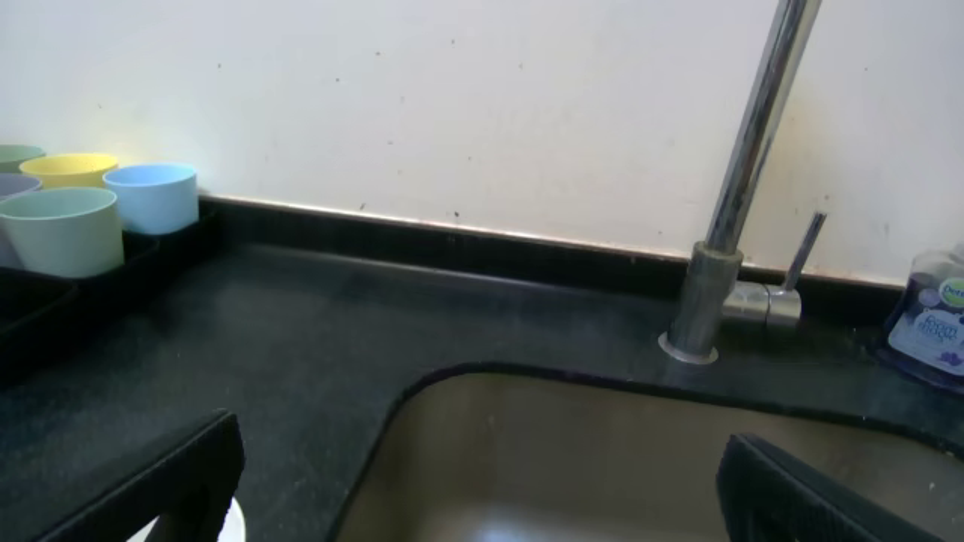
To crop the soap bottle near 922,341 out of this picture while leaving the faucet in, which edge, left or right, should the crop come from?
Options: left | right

right

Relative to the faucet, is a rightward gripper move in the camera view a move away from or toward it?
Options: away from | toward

toward

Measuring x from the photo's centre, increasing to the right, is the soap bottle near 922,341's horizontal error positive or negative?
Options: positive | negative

positive

